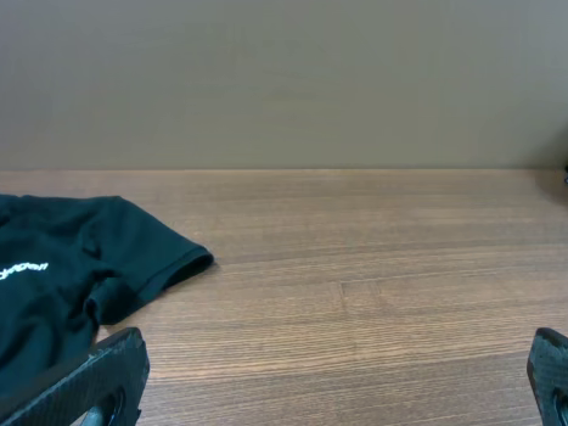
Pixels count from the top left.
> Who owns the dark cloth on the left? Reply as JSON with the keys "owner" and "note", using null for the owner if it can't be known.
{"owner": null, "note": "I can't tell from the photo who owns the cloth."}
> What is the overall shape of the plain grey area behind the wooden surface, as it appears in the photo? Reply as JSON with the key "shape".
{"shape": "rectangular"}
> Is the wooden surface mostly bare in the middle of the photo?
Yes, the middle of the wooden surface is bare.
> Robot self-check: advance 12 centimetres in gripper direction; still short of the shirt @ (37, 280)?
Yes
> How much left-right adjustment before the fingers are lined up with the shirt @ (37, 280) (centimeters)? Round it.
27 to the left
